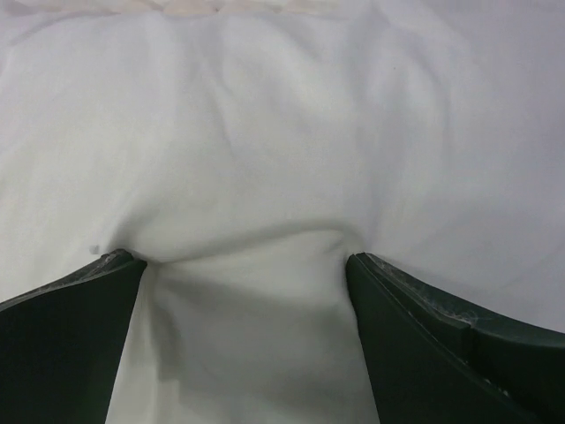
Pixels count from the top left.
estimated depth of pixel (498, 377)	6 cm
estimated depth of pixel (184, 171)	15 cm
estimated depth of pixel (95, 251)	15 cm
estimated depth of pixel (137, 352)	14 cm
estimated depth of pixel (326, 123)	16 cm
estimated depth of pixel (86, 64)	17 cm
